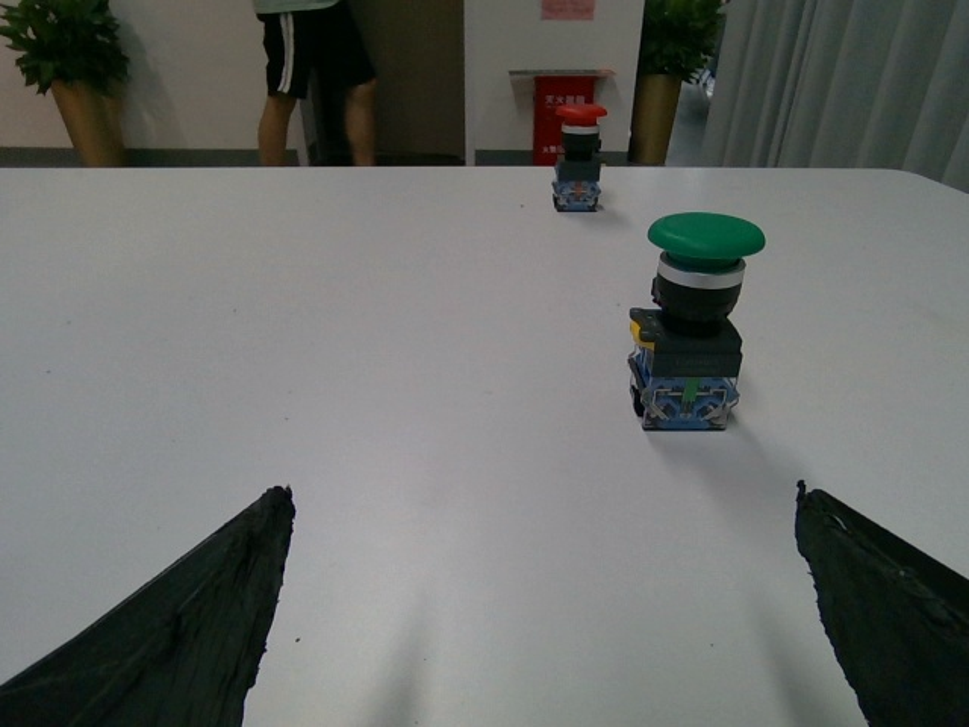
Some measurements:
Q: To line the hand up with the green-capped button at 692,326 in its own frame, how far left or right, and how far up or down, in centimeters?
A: right: 6.7 and down: 2.6
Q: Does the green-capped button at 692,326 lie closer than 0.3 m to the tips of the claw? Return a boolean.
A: true
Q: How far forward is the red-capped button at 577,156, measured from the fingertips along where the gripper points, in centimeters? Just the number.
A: 40.9
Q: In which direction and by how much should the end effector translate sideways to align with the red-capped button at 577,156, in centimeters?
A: right: 6.2
